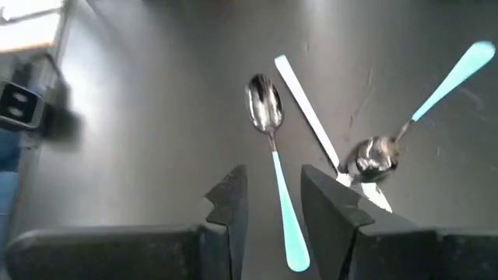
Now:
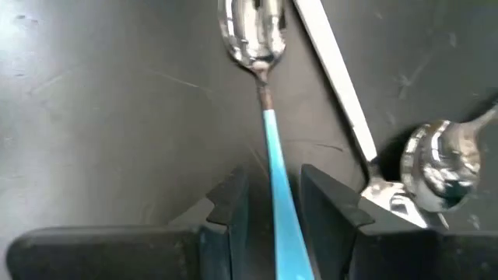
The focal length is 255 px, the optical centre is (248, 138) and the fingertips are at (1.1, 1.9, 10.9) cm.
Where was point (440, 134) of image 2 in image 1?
[371, 144]
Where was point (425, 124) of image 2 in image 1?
[365, 141]
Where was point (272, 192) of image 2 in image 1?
[280, 204]
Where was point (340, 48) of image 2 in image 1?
[315, 109]
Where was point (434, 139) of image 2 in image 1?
[368, 147]
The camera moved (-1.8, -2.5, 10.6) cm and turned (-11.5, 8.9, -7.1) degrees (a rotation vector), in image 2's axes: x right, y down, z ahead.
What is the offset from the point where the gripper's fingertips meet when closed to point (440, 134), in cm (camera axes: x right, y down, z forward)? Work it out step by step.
Same point in image 1: (371, 144)
Lens distortion: small
Corrected for the turn = (371, 144) rotated by (11.5, -8.9, 7.1) degrees = (328, 106)
Shift in x = 328 − 440 = -112 px
Pixels from centre = 328 − 248 = 80 px
Depth = (focal length × move right − pixels from centre × move ahead) / shift = (255 × (-1.8) − 80 × 10.6) / (-112) = (-459 − 848) / (-112) = -1307 / (-112) = 11.7 cm
Right of the camera = (x − centre x) × depth / focal length = (440 − 248) × 11.7 / 255 = 8.8 cm
Down from the camera = (y − centre y) × depth / focal length = (134 − 138) × 11.7 / 255 = -0.2 cm
From the fingertips = (right, down, depth) − fingertips = (8.8, -0.2, 11.7) − (1.1, 1.9, 10.9) = (7.7, -2.1, 0.8) cm
Between the fingers? no
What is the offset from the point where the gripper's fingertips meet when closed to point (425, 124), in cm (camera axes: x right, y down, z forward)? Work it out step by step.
Same point in image 1: (365, 141)
Lens distortion: small
Corrected for the turn = (365, 141) rotated by (11.5, -8.9, 7.1) degrees = (323, 102)
Shift in x = 323 − 425 = -102 px
Pixels from centre = 323 − 248 = 75 px
Depth = (focal length × move right − pixels from centre × move ahead) / shift = (255 × (-1.8) − 75 × 10.6) / (-102) = (-459 − 795) / (-102) = -1254 / (-102) = 12.3 cm
Right of the camera = (x − centre x) × depth / focal length = (425 − 248) × 12.3 / 255 = 8.5 cm
Down from the camera = (y − centre y) × depth / focal length = (124 − 138) × 12.3 / 255 = -0.7 cm
From the fingertips = (right, down, depth) − fingertips = (8.5, -0.7, 12.3) − (1.1, 1.9, 10.9) = (7.4, -2.6, 1.4) cm
Between the fingers? no
